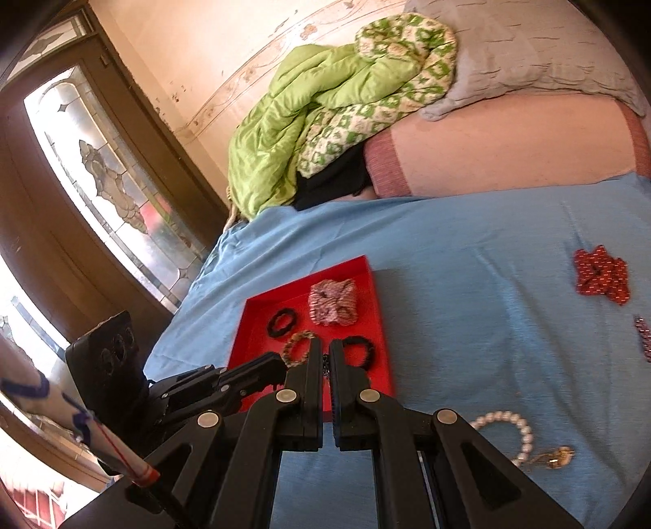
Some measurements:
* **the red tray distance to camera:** 446 millimetres.
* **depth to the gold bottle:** Not visible.
